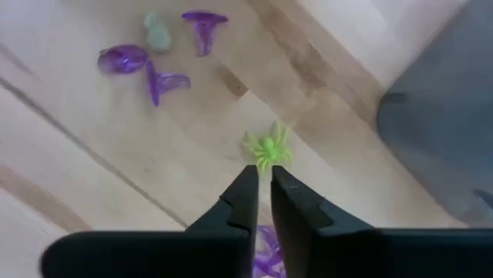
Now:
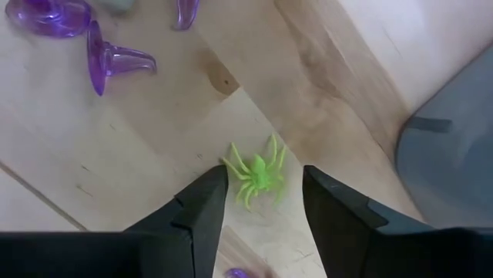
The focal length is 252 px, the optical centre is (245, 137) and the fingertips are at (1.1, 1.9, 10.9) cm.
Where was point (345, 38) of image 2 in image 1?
[323, 43]
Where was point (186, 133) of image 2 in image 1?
[215, 126]
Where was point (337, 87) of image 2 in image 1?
[322, 79]
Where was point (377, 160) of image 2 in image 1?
[362, 130]
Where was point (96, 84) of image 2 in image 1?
[153, 100]
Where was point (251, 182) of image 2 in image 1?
[265, 156]
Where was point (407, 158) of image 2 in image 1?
[386, 125]
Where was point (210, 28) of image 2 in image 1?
[223, 51]
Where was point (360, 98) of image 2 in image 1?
[341, 85]
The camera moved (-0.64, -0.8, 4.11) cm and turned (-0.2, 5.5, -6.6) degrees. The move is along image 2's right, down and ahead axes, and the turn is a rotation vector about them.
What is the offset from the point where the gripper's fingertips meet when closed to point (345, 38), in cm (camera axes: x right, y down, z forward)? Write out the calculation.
Same point in image 1: (323, 43)
Lens distortion: small
With the camera's turn undone = (323, 43) rotated by (0.2, -5.5, 6.6) degrees = (307, 52)
Parallax in x = 307 − 345 = -38 px
Pixels from centre = 307 − 245 = 62 px
Depth = (focal length × move right − pixels from centre × move ahead) ÷ parallax = (252 × (-0.64) − 62 × 4.11) ÷ (-38) = (-161.28 − 254.82) ÷ (-38) = -416.1 ÷ (-38) = 11.0 cm
Right of the camera = (x − centre x) × depth ÷ focal length = (345 − 245) × 11.0 ÷ 252 = 4.4 cm
Down from the camera = (y − centre y) × depth ÷ focal length = (38 − 137) × 11.0 ÷ 252 = -4.3 cm
Offset = (right, down, depth) − fingertips = (4.4, -4.3, 11.0) − (1.1, 1.9, 10.9) = (3.3, -6.2, 0.1) cm
Would the fingertips close on that exact spot? no
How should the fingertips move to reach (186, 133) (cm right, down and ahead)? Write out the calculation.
Same point in image 1: (215, 126)
Lens distortion: small
With the camera's turn undone = (215, 126) rotated by (0.2, -5.5, 6.6) degrees = (192, 120)
Parallax in y = 120 − 133 = -13 px
Pixels from centre = 120 − 137 = -17 px
Depth = (focal length × move down − pixels from centre × move ahead) ÷ parallax = (252 × (-0.8) − (-17) × 4.11) ÷ (-13) = (-201.6 − (-69.87)) ÷ (-13) = -131.73 ÷ (-13) = 10.1 cm
Right of the camera = (x − centre x) × depth ÷ focal length = (186 − 245) × 10.1 ÷ 252 = -2.4 cm
Down from the camera = (y − centre y) × depth ÷ focal length = (133 − 137) × 10.1 ÷ 252 = -0.2 cm
Offset = (right, down, depth) − fingertips = (-2.4, -0.2, 10.1) − (1.1, 1.9, 10.9) = (-3.5, -2.1, -0.8) cm
Would the fingertips close on that exact spot? no
